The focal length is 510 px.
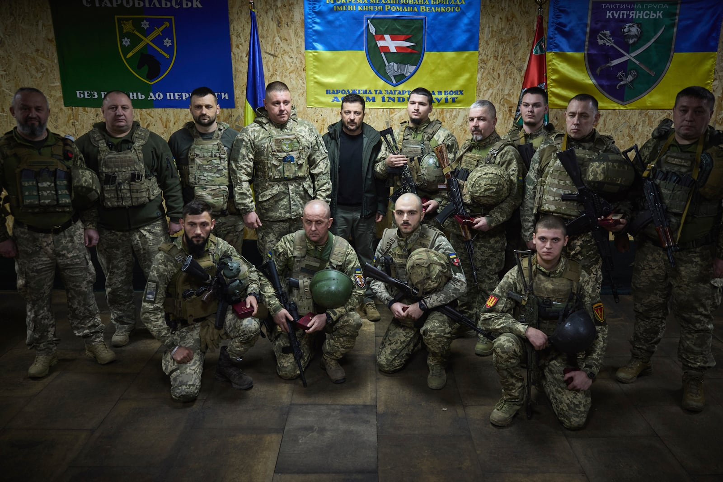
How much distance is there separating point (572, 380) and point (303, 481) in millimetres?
1893

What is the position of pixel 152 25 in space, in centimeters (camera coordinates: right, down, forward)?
(-228, -236, 562)

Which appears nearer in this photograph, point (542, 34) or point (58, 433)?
point (58, 433)

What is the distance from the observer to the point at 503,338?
3.59 meters

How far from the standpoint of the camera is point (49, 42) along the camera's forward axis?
5664mm

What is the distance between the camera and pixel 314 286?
4035 mm

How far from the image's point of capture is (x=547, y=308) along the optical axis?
11.9 ft

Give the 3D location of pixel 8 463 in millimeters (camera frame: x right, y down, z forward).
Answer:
(-2191, 1381, 3186)

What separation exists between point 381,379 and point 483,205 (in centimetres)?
178

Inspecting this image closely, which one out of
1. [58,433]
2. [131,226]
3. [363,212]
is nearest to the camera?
[58,433]

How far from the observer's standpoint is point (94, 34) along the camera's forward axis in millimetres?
5621

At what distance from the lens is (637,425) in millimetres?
3592

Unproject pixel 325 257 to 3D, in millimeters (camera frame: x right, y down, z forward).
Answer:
(-297, 138, 4238)

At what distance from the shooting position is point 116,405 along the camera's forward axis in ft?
12.5

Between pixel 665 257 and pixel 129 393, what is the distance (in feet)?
13.9

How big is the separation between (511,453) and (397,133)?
324cm

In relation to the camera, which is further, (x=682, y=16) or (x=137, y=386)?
(x=682, y=16)

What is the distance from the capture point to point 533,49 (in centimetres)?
559

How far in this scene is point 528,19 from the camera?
5.73 metres

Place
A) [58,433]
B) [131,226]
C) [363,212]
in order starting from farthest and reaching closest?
[363,212] > [131,226] > [58,433]

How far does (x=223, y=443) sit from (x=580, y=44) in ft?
17.8

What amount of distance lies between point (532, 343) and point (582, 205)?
1328 mm

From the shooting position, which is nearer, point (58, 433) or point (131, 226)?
point (58, 433)
